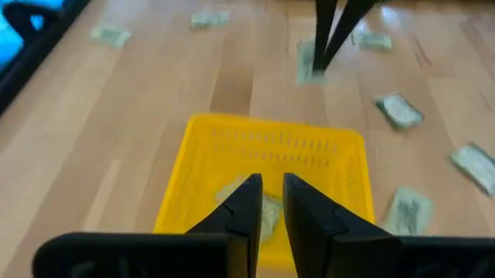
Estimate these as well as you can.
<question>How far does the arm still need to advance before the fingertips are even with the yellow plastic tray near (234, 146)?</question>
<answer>136 mm</answer>
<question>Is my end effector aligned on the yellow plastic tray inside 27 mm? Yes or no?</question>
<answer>No</answer>
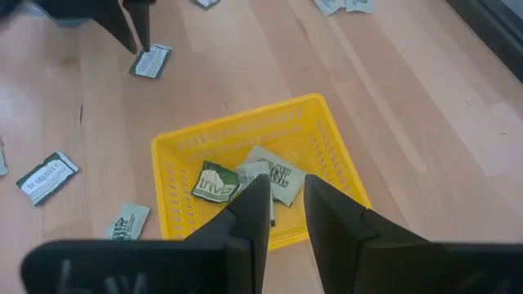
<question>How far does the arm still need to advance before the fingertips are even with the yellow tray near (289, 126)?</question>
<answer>149 mm</answer>
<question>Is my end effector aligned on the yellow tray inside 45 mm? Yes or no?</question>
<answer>Yes</answer>
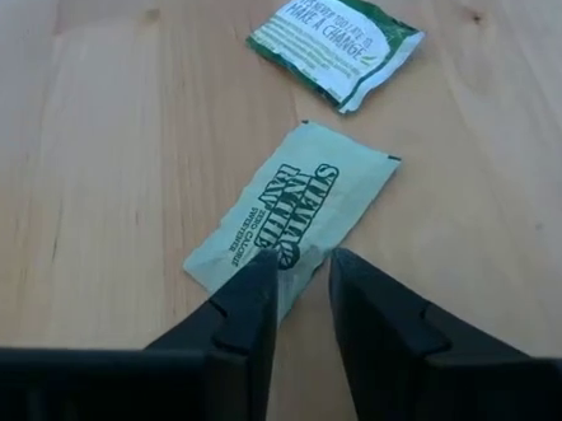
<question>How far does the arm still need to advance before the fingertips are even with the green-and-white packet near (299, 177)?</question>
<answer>19 mm</answer>
